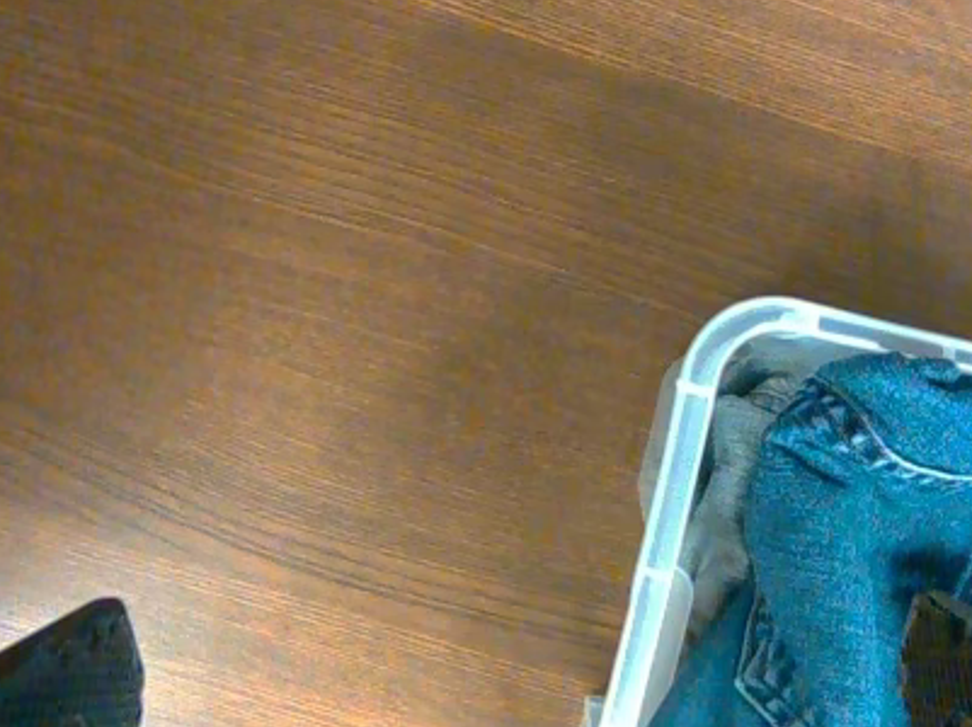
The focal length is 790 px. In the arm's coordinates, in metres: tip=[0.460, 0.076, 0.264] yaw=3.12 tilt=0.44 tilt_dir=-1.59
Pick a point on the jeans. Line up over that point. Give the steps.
Jeans: pixel (941, 483)
Going straight down, the gripper lands at: (523, 422)
Offset right in the image ≈ 0.132 m
Offset up in the image ≈ -0.005 m
Image right, in the arm's axes = (cos(yaw), sin(yaw)) = (cos(3.12), sin(3.12)) = (-1.000, 0.022)
Image up, in the arm's axes = (-sin(yaw), cos(yaw)) = (-0.022, -1.000)
Move = offset right · image right + offset up · image up = 0.132 · (-1.000, 0.022) + (-0.005) · (-0.022, -1.000) = (-0.132, 0.008) m
Target = tip + move = (0.460, 0.076) + (-0.132, 0.008) = (0.328, 0.084) m
Distance to move = √((-0.132)² + 0.008²) = 0.132 m
Lined up to begin with (within 0.02 m)? 0.132 ≥ 0.02, so no
